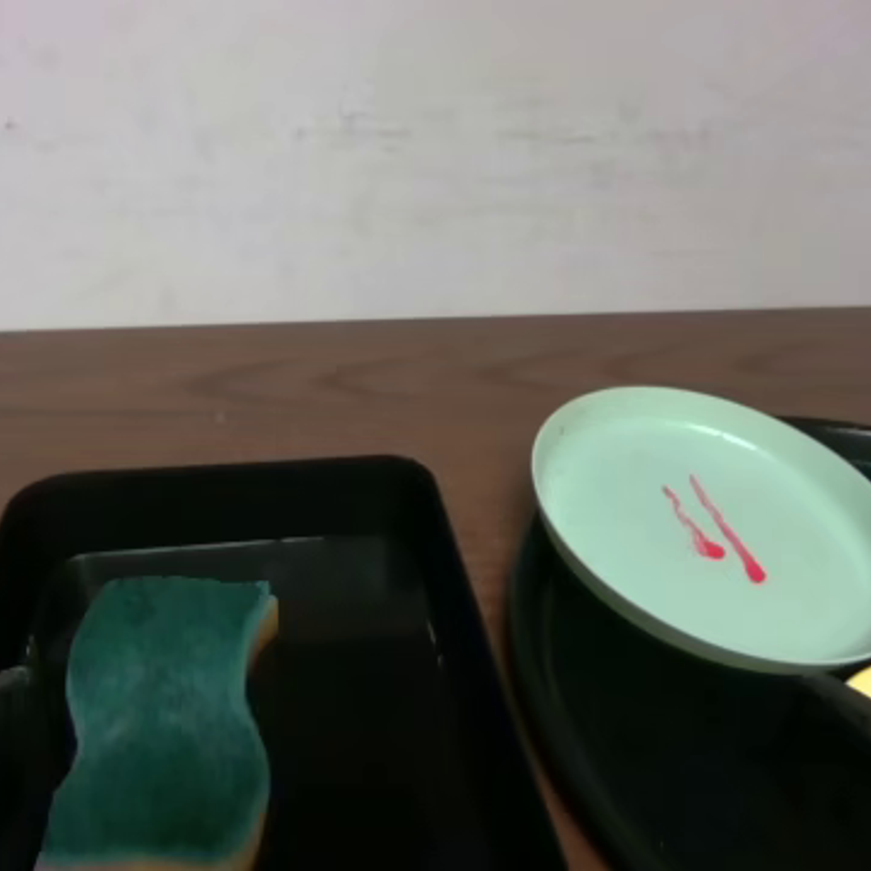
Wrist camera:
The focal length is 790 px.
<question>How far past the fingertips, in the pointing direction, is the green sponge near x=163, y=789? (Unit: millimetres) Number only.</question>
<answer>95</answer>
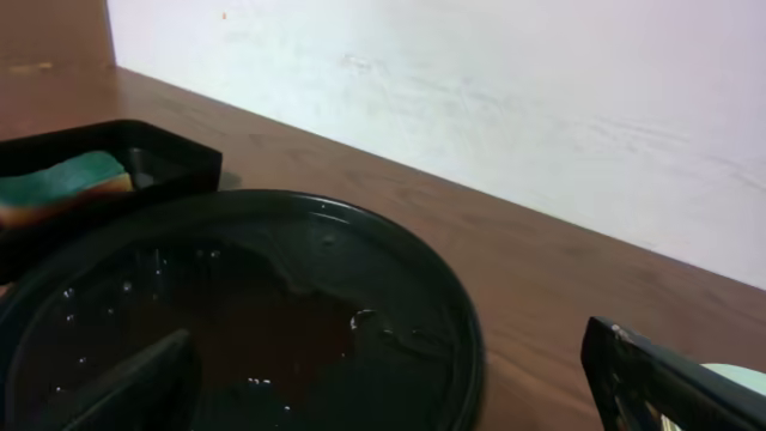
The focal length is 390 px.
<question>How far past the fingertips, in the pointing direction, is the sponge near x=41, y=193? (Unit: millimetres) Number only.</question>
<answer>273</answer>
